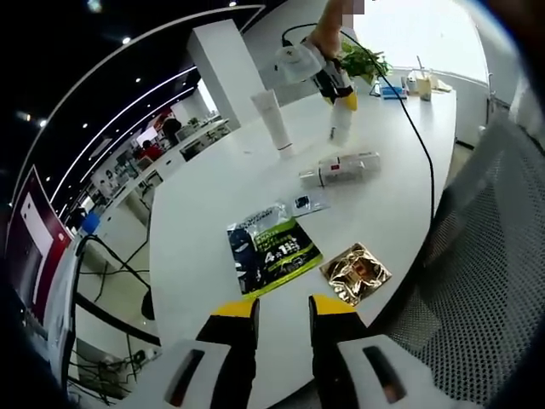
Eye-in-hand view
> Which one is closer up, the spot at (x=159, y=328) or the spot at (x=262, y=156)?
The spot at (x=159, y=328)
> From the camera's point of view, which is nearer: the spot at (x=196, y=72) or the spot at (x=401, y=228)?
The spot at (x=401, y=228)
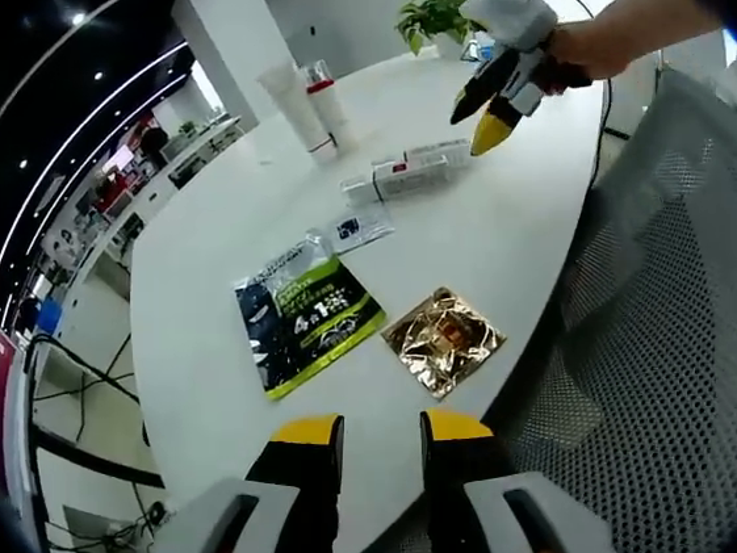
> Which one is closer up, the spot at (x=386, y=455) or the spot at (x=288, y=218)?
The spot at (x=386, y=455)
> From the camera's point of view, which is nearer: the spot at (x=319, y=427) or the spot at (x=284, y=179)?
The spot at (x=319, y=427)
